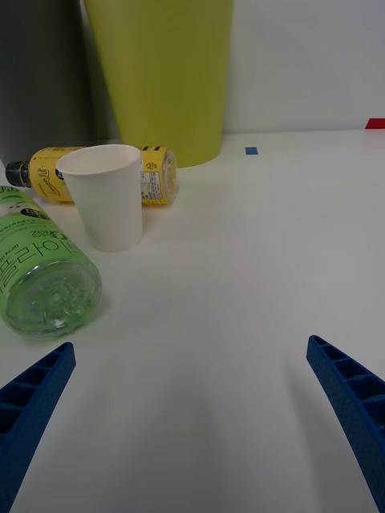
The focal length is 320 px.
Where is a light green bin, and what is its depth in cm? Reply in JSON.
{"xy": [161, 72], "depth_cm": 38.5}
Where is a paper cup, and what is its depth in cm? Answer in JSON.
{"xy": [104, 195], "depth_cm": 25.4}
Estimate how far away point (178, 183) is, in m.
0.42
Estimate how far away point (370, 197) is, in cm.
36.1
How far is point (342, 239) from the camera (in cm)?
29.7
